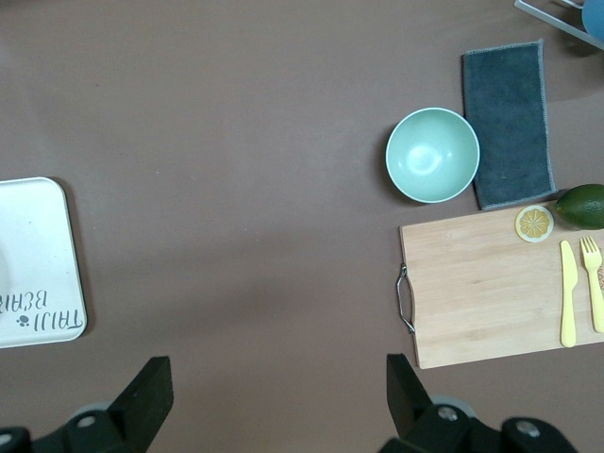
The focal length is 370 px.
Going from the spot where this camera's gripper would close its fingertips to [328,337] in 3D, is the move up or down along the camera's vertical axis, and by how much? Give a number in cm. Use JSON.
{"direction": "down", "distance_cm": 11.9}

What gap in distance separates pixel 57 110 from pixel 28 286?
0.285 metres

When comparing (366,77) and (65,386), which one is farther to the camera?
(65,386)

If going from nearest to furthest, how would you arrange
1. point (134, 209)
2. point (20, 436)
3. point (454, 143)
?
point (20, 436) → point (454, 143) → point (134, 209)

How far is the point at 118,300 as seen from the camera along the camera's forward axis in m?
0.591

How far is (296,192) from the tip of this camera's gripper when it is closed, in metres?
0.426

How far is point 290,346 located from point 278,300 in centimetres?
8.0

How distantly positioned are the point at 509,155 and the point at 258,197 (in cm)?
39.7

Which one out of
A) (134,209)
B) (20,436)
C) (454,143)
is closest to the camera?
(20,436)

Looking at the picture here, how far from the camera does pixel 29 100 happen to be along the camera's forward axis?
22.04 inches

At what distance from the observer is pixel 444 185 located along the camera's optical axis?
1.791 feet

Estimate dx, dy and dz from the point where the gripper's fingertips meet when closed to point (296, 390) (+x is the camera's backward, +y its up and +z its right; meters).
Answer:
(-0.442, -0.211, -0.001)

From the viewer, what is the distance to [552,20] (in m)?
0.540

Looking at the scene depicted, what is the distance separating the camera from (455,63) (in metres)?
0.554

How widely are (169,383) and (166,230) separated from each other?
46.8cm

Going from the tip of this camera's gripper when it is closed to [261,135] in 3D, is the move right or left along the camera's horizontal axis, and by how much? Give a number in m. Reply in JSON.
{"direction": "left", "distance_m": 0.054}

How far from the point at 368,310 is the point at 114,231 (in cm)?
42.6

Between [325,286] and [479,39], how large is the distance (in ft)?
1.473

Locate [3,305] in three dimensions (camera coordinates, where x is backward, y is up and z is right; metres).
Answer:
(-0.589, -0.126, -0.489)

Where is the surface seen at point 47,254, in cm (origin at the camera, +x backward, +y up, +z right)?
(-58.0, -4.2, -41.1)

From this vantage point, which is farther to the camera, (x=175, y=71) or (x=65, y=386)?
(x=65, y=386)

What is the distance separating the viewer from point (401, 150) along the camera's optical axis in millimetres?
550

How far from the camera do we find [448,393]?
60.3cm

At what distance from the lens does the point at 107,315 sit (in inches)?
23.37

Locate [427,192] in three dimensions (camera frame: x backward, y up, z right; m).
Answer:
(-0.544, 0.052, 0.183)

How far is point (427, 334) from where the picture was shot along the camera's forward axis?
585 millimetres

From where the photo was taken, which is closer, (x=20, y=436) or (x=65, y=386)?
(x=20, y=436)
